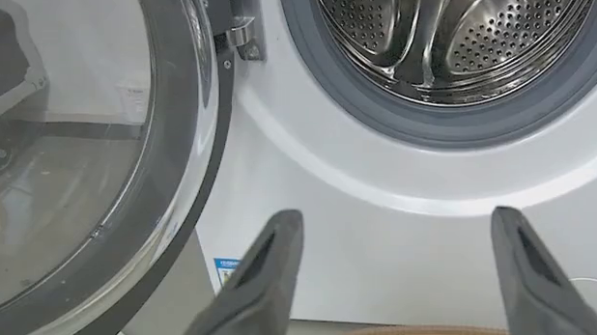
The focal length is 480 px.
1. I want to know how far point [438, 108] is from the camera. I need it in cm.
Around 50.5 cm.
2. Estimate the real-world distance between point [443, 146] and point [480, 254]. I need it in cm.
Around 14.8 cm.
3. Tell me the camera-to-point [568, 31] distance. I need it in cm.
Around 43.1 cm.
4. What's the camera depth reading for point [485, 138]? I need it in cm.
Around 48.4 cm.
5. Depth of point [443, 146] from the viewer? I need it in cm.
Around 50.3 cm.
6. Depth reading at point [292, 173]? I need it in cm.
Around 54.5 cm.
